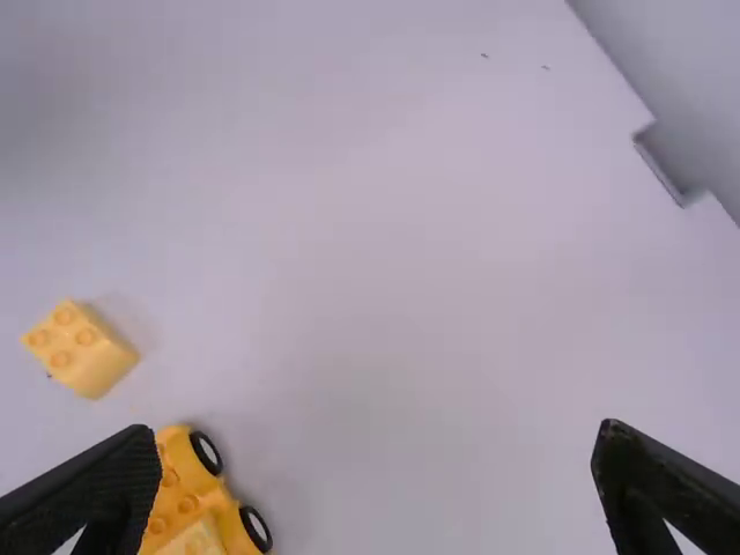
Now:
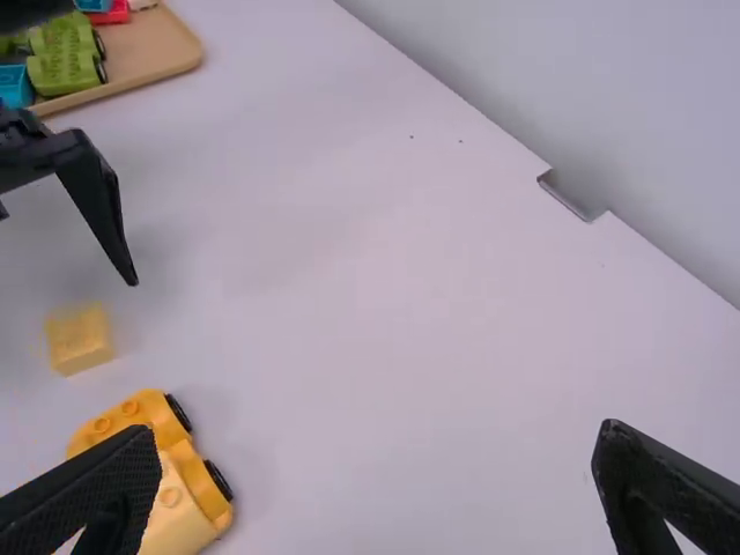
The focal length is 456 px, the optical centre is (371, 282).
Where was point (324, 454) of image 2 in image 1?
[362, 492]
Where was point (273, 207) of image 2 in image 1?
[302, 164]
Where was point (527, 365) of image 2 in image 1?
[584, 395]
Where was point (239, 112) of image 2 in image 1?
out of view
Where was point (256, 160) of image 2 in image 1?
[277, 83]
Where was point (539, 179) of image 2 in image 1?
[635, 139]
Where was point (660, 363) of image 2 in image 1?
[723, 397]
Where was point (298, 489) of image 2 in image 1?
[336, 528]
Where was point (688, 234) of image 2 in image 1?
out of view
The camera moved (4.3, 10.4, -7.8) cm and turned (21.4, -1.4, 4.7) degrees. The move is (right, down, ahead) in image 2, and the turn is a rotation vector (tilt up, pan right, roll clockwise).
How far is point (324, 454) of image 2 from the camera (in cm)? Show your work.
Same point in image 1: (362, 492)
Lens distortion: small
Without the rotation = (362, 492) rotated by (-21.4, 1.4, -4.7) degrees = (403, 756)
Parallax in y = 756 − 454 = 302 px
Pixels from centre = 756 − 282 = 474 px
Depth = (focal length × move down − pixels from centre × move ahead) ÷ parallax = (456 × 10.4 − 474 × (-7.8)) ÷ 302 = (4742.4 − (-3697.2)) ÷ 302 = 8439.6 ÷ 302 = 27.9 cm
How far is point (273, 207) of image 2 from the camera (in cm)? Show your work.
Same point in image 1: (302, 164)
Lens distortion: small
Without the rotation = (302, 164) rotated by (-21.4, 1.4, -4.7) degrees = (313, 342)
Parallax in y = 342 − 207 = 135 px
Pixels from centre = 342 − 282 = 60 px
Depth = (focal length × move down − pixels from centre × move ahead) ÷ parallax = (456 × 10.4 − 60 × (-7.8)) ÷ 135 = (4742.4 − (-468)) ÷ 135 = 5210.4 ÷ 135 = 38.6 cm
